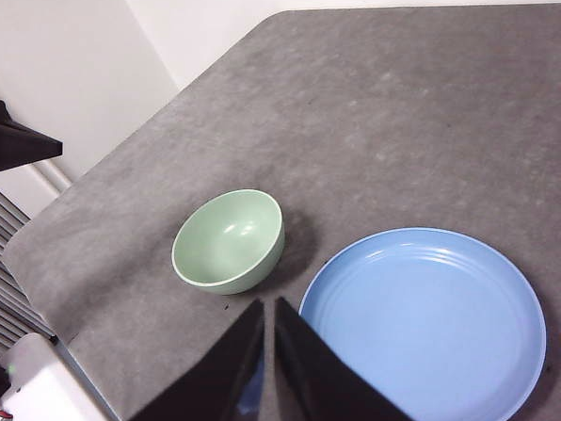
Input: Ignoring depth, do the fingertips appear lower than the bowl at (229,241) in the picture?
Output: Yes.
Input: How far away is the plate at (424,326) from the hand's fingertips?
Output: 29.5 cm.
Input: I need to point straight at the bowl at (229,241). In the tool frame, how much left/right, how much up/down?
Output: Move the gripper 4.8 cm left and 15.7 cm down.
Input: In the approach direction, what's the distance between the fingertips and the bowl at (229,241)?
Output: 37.8 cm or so.
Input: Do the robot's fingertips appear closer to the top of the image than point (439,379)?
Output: Yes.
